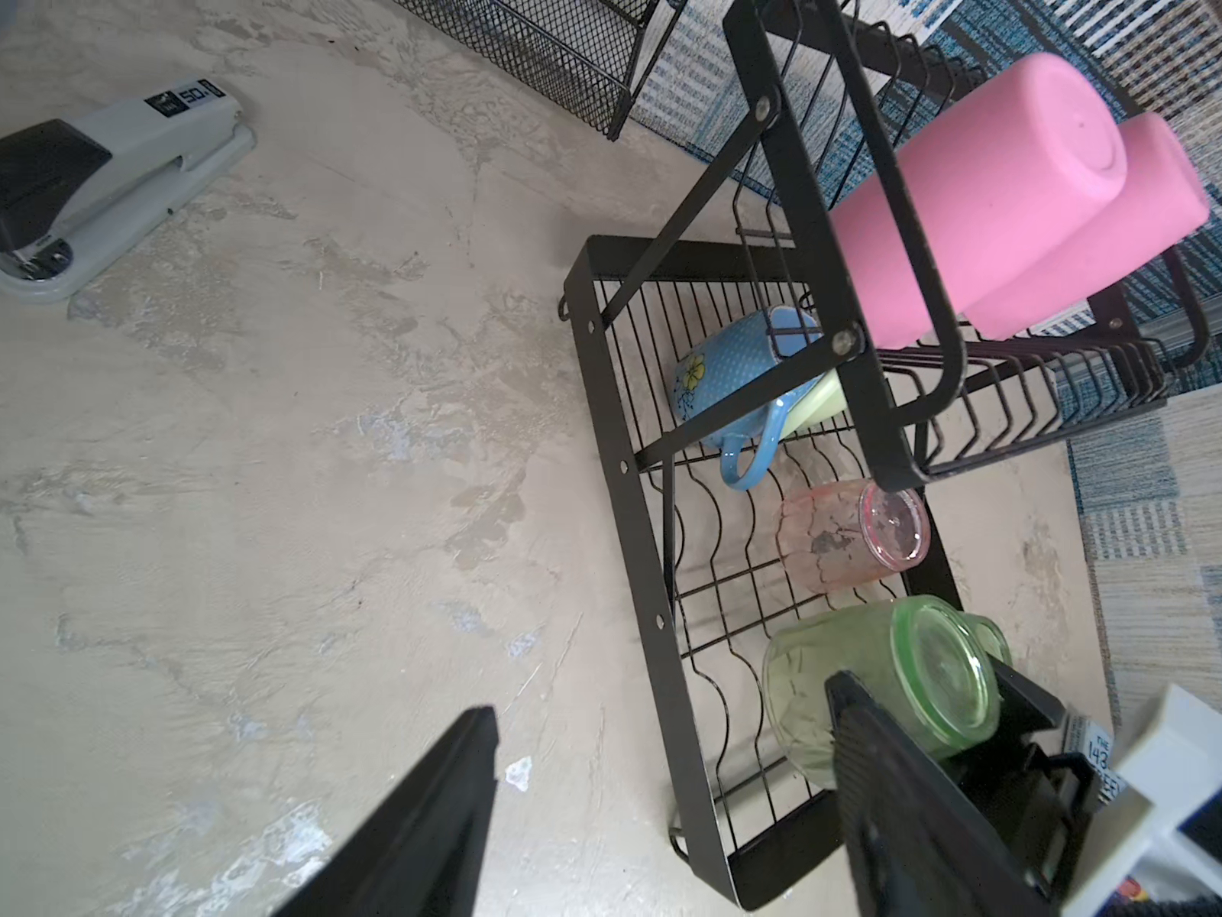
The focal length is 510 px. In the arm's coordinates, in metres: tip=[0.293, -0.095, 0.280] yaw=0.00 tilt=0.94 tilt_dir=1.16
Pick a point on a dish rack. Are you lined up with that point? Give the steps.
Dish rack: pixel (606, 381)
Spot straight below the gripper: (462, 679)
Gap right in the picture: about 0.062 m
Gap up in the picture: about 0.179 m
Picture right, in the arm's axes = (cos(yaw), sin(yaw)) = (cos(0.00), sin(0.00)) = (1.000, 0.000)
Picture up, in the arm's axes = (-sin(yaw), cos(yaw)) = (0.000, 1.000)
Move = gap right * picture right + gap up * picture up = 0.062 * (1.000, 0.000) + 0.179 * (0.000, 1.000) = (0.062, 0.179) m
Goal = tip + move = (0.293, -0.095) + (0.062, 0.179) = (0.355, 0.084) m
Length of the move = sqrt(0.062^2 + 0.179^2) = 0.189 m
Lined up (within 0.02 m)? 0.189 >= 0.02, so no
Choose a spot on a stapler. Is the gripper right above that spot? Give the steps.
Stapler: pixel (105, 182)
Spot straight below the gripper: (462, 679)
Gap right in the picture: about -0.209 m
Gap up in the picture: about 0.225 m
Picture right, in the arm's axes = (cos(yaw), sin(yaw)) = (cos(0.00), sin(0.00)) = (1.000, 0.000)
Picture up, in the arm's axes = (-sin(yaw), cos(yaw)) = (0.000, 1.000)
Move = gap right * picture right + gap up * picture up = -0.209 * (1.000, 0.000) + 0.225 * (0.000, 1.000) = (-0.209, 0.225) m
Goal = tip + move = (0.293, -0.095) + (-0.209, 0.225) = (0.084, 0.130) m
Length of the move = sqrt((-0.209)^2 + 0.225^2) = 0.307 m
Lined up (within 0.02 m)? 0.307 >= 0.02, so no
